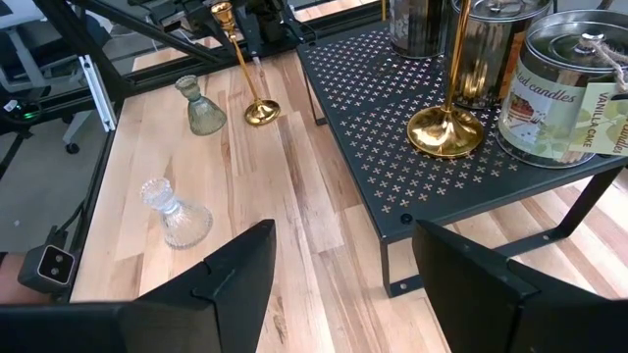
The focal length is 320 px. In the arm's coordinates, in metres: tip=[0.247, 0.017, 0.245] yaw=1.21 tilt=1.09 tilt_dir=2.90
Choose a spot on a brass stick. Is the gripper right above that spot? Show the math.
Brass stick: at (461, 38)
Spot straight below the gripper: below the picture
Offset right in the picture ≈ 0.088 m
Offset up in the picture ≈ 0.171 m
Picture right, in the arm's axes = (cos(yaw), sin(yaw)) = (cos(1.21), sin(1.21)) = (0.353, 0.936)
Picture up, in the arm's axes = (-sin(yaw), cos(yaw)) = (-0.936, 0.353)
Move = offset right · picture right + offset up · picture up = 0.088 · (0.353, 0.936) + 0.171 · (-0.936, 0.353) = (-0.129, 0.143) m
New position = tip + move = (0.247, 0.017) + (-0.129, 0.143) = (0.118, 0.160) m
Length of the move = √((-0.129)² + 0.143²) = 0.193 m
Lined up (within 0.02 m)? 0.193 ≥ 0.02, so no
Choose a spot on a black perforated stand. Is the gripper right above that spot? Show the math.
Black perforated stand: at (374, 86)
Spot straight below the gripper: below the picture
Offset right in the picture ≈ 0.026 m
Offset up in the picture ≈ 0.257 m
Picture right, in the arm's axes = (cos(yaw), sin(yaw)) = (cos(1.21), sin(1.21)) = (0.353, 0.936)
Picture up, in the arm's axes = (-sin(yaw), cos(yaw)) = (-0.936, 0.353)
Move = offset right · picture right + offset up · picture up = 0.026 · (0.353, 0.936) + 0.257 · (-0.936, 0.353) = (-0.231, 0.115) m
New position = tip + move = (0.247, 0.017) + (-0.231, 0.115) = (0.016, 0.132) m
Length of the move = √((-0.231)² + 0.115²) = 0.258 m
Lined up (within 0.02 m)? 0.258 ≥ 0.02, so no
